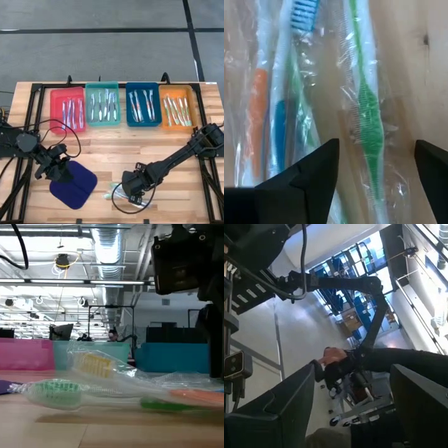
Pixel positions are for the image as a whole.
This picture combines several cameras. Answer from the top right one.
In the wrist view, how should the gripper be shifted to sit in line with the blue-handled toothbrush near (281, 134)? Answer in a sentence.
The lateral and vertical move bringing the gripper in line with the blue-handled toothbrush near (281, 134) is 5.4 centimeters to the left and 0.5 centimeters up.
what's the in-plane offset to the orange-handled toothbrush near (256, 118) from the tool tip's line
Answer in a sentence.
Lining up the fingers on the orange-handled toothbrush near (256, 118) means moving them 6.9 centimeters to the left and 1.2 centimeters up.
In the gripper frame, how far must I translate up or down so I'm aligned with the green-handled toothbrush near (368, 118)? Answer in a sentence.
In end-effector coordinates, the vertical delta from the gripper's pointing axis to the green-handled toothbrush near (368, 118) is 1.5 centimeters up.
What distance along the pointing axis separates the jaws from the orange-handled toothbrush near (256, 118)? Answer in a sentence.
The approach depth from the fingertips to the orange-handled toothbrush near (256, 118) is about 1.0 centimeters.
